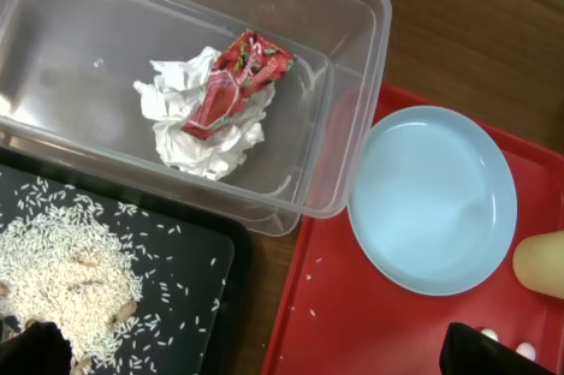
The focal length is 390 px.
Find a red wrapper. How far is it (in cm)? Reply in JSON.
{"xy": [253, 64], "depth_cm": 35.2}
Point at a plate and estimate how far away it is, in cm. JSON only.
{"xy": [432, 204], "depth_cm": 39.4}
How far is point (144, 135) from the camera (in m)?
0.346
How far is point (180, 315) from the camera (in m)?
0.334
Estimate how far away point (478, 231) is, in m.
0.399
